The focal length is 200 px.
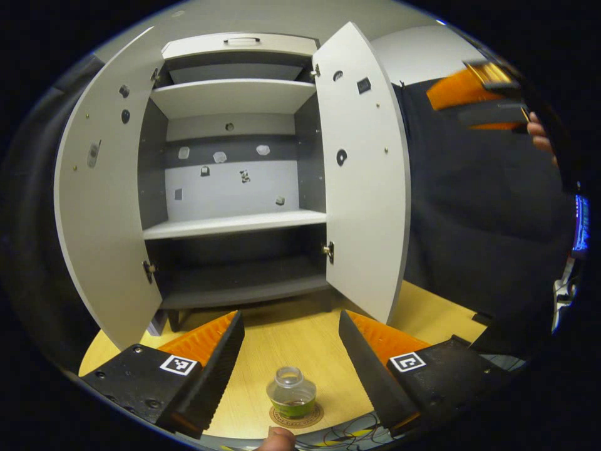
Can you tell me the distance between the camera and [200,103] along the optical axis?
1.587ft

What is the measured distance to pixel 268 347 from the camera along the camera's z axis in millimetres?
399

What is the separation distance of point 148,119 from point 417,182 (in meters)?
1.333

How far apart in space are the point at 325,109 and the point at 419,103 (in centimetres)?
103.4

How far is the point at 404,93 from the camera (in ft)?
3.143

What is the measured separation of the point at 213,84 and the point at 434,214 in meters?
1.223

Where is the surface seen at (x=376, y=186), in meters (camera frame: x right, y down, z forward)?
(0.129, -0.075, 0.315)

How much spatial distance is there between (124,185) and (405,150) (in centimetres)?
51.7

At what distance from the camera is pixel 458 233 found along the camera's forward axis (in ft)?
2.731

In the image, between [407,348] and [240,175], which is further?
[240,175]

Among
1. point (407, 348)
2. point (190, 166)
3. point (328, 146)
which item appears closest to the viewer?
point (407, 348)

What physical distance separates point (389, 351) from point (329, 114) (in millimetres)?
507

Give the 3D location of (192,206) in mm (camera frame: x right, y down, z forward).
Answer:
(-383, -79, 636)

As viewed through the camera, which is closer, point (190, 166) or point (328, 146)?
point (328, 146)

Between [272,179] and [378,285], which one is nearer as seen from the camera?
[378,285]

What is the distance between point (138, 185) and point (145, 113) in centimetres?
24.3

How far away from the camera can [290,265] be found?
2.148 ft

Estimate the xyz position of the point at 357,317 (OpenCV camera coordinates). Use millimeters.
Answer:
(42, 76, 128)

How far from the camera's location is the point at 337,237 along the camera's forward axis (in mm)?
459

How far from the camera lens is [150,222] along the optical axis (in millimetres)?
443

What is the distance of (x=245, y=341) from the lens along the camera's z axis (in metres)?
0.417

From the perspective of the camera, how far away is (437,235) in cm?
95.4

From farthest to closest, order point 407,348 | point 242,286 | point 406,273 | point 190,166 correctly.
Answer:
1. point 406,273
2. point 190,166
3. point 242,286
4. point 407,348
